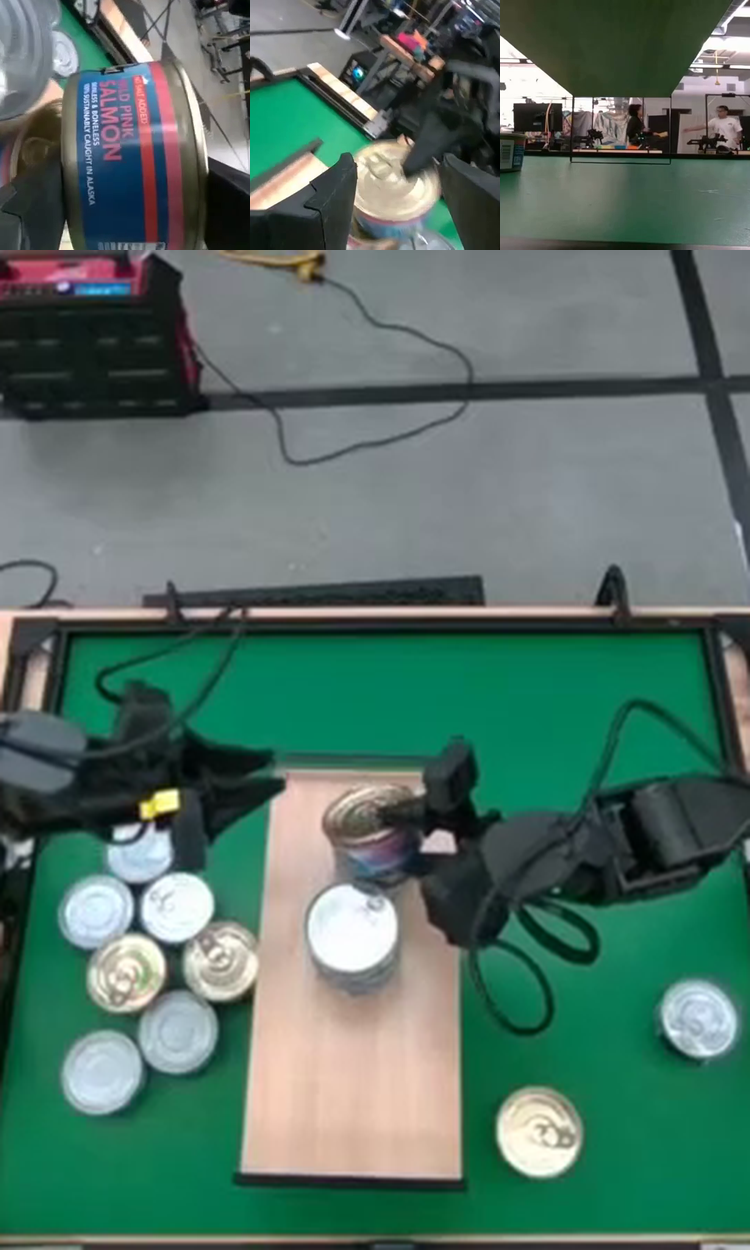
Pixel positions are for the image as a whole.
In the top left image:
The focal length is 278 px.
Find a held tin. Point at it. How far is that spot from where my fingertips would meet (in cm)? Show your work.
Where the fingertips would meet: at (130, 159), depth ≈ 10.9 cm
Held tin: at (134, 161), depth ≈ 8.4 cm
Ahead = object depth − fingertip depth = 8.4 − 10.9 = -2.5 cm
Right of the fingertips ≈ -0.1 cm
Down from the fingertips ≈ -0.4 cm
Total distance = √(ahead² + right² + down²) = √((-2.5)² + (-0.1)² + (-0.4)²) = 2.5 cm
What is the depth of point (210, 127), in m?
4.00
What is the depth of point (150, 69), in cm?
10.0
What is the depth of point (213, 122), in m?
4.15
